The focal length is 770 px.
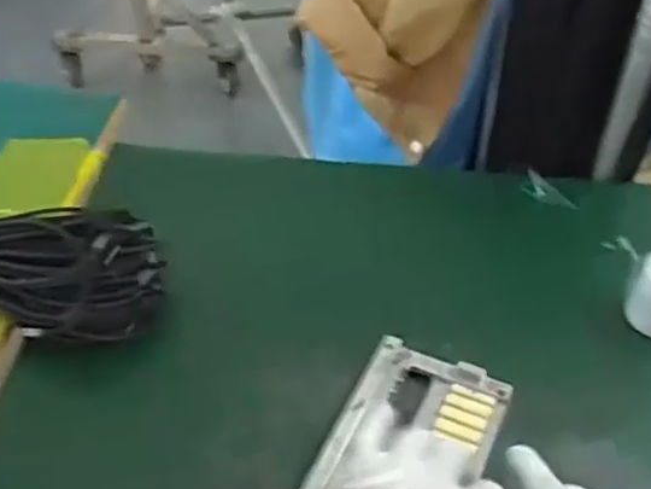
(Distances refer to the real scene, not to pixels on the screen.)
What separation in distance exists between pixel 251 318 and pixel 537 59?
0.372 m

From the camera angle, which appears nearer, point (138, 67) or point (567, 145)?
point (567, 145)

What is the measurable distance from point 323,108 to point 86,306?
26.62 inches

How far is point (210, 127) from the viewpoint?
2291mm

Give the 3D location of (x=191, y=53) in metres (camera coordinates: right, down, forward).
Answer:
(-0.368, -0.523, 2.219)

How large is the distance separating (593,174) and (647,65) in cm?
12.1

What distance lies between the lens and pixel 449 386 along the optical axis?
0.542m

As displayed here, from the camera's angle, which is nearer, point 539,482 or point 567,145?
point 539,482

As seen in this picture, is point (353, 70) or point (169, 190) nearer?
point (169, 190)

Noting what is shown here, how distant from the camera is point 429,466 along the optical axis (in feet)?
1.343

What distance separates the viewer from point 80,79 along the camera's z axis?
2.254 m

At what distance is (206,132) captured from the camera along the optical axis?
2.303 m

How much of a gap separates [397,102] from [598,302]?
38.5 centimetres

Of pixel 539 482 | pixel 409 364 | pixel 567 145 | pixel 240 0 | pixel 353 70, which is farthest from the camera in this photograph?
pixel 240 0

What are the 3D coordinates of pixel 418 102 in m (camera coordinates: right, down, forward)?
(0.108, -0.160, 0.884)

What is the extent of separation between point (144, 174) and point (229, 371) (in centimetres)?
19.6

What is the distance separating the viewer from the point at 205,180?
28.90 inches

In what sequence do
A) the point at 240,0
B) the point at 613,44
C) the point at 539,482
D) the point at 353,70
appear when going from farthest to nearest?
1. the point at 240,0
2. the point at 353,70
3. the point at 613,44
4. the point at 539,482

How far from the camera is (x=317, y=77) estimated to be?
1149mm

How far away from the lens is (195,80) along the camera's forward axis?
2.251 metres

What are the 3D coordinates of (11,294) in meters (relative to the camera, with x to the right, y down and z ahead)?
(-0.225, 0.037, 0.569)

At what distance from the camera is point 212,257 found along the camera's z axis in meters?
0.724

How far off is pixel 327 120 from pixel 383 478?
0.825 m
